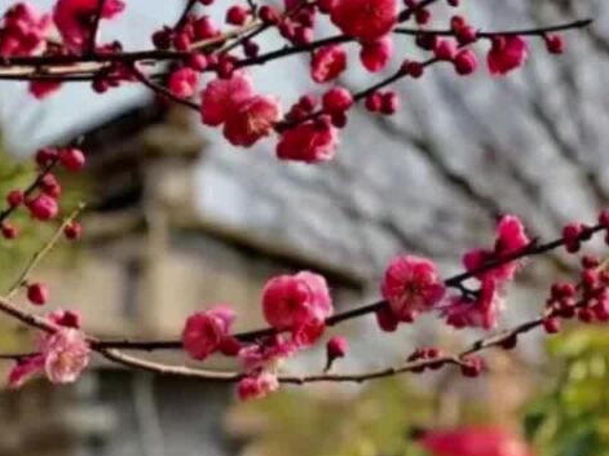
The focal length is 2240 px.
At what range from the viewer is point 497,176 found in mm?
4500

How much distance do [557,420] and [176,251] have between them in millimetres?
3589

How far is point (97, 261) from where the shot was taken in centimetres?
621

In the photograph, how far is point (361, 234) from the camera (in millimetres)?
4705

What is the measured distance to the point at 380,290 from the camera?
1073mm

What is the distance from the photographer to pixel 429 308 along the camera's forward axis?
3.47ft

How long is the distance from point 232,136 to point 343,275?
423 cm

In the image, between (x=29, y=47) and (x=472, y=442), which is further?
(x=472, y=442)

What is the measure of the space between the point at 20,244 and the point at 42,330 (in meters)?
1.42

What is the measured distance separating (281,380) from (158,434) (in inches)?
171

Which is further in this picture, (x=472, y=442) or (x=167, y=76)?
(x=472, y=442)

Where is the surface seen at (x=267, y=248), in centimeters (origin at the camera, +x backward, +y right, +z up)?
(-629, -10, -6)

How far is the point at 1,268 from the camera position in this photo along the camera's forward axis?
245cm

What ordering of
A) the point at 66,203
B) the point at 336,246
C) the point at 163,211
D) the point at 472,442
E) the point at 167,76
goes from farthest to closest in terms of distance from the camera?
1. the point at 163,211
2. the point at 336,246
3. the point at 472,442
4. the point at 66,203
5. the point at 167,76

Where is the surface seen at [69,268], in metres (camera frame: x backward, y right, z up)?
(-2.91, -0.30, -0.05)

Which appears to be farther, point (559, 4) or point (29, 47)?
point (559, 4)

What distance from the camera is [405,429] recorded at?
112 inches

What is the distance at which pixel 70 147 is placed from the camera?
1.13 metres

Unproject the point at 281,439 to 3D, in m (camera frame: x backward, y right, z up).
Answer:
(-9.98, -0.10, -0.94)

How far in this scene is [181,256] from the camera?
620 cm

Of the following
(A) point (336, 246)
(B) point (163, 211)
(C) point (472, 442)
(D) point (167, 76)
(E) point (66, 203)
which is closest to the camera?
(D) point (167, 76)

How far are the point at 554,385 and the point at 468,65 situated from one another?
1.66 metres

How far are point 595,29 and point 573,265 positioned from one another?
0.86 meters
